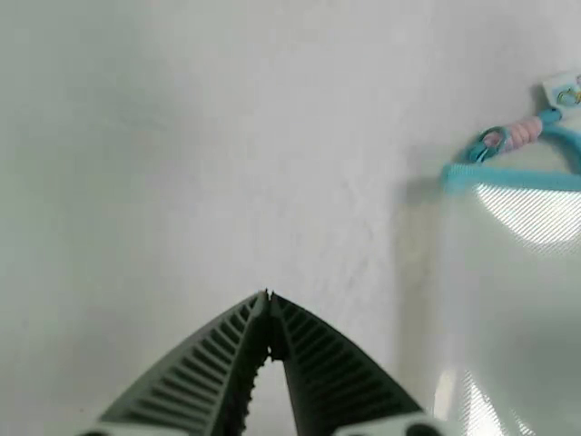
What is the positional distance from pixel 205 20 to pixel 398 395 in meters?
0.270

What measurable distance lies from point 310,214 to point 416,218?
0.066m

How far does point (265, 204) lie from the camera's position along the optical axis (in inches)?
10.46

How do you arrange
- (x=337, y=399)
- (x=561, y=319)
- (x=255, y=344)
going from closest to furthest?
1. (x=337, y=399)
2. (x=255, y=344)
3. (x=561, y=319)

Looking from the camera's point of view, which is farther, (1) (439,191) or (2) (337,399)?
(1) (439,191)

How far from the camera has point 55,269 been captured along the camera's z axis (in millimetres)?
276

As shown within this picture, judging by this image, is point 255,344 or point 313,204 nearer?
point 255,344

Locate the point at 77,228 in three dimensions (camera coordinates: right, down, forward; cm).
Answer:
(-14.4, 0.6, 27.7)

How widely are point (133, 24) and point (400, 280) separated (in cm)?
24.8

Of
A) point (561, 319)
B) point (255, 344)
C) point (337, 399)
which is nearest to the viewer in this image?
point (337, 399)

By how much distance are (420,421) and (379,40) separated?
0.245 m

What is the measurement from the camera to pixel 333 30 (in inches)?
10.63

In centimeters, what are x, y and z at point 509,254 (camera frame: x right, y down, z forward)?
(13.2, 2.1, 24.9)

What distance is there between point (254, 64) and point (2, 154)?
0.187 metres

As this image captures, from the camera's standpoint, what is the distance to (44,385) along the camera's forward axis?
0.272 meters

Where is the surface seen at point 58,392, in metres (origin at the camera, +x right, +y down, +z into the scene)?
(-0.153, 0.114, 0.270)

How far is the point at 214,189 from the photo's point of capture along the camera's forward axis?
0.270 m

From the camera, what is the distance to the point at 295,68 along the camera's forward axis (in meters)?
0.270

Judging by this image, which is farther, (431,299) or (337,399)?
(431,299)

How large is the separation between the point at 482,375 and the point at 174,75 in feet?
0.896

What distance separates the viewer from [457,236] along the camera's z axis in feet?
0.830

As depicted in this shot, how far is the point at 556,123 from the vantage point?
0.252 meters

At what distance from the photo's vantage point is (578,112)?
0.825 ft
